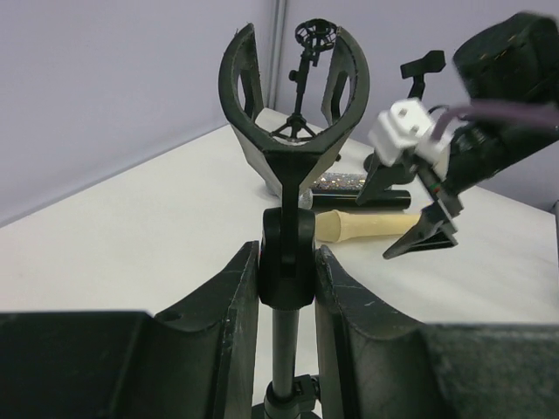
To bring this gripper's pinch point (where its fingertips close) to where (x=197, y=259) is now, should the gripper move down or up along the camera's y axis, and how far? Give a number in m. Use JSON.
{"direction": "down", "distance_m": 0.049}

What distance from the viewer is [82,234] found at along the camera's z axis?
47.7 cm

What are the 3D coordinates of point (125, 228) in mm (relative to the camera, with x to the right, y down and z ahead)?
(-232, 27, 497)

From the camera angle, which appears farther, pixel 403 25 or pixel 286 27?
pixel 286 27

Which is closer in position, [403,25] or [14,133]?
[14,133]

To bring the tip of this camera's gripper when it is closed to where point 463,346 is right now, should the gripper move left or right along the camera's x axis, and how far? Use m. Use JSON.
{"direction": "right", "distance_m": 0.016}

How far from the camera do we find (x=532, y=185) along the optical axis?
0.71 m

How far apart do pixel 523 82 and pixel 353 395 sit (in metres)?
0.31

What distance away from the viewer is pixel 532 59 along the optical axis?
26.6 centimetres

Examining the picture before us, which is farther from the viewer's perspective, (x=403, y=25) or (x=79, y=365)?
(x=403, y=25)

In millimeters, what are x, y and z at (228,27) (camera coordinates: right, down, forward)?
(-118, -390, 722)

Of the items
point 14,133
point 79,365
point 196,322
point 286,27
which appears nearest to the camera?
point 79,365

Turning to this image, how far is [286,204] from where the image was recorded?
111 mm

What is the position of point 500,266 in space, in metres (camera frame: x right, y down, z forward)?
(0.339, 0.088, 0.527)

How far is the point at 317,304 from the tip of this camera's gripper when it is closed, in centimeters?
3.8

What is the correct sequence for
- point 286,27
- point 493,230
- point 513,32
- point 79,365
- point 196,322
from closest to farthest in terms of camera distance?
point 79,365 < point 196,322 < point 513,32 < point 493,230 < point 286,27

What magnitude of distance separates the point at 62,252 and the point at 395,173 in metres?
0.44

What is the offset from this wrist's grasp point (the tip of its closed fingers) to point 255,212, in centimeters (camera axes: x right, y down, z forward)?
(-4.7, -1.5, 41.1)

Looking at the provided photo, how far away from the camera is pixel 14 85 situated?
17.48 inches

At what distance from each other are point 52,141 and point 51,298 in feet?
0.84

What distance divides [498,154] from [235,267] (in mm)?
298

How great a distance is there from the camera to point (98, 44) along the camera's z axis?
0.51m

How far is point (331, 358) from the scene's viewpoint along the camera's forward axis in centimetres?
8.0

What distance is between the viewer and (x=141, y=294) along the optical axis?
1.347 ft

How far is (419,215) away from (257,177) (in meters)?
0.30

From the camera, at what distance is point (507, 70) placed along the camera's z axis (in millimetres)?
270

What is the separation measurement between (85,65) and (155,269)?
32.9 centimetres
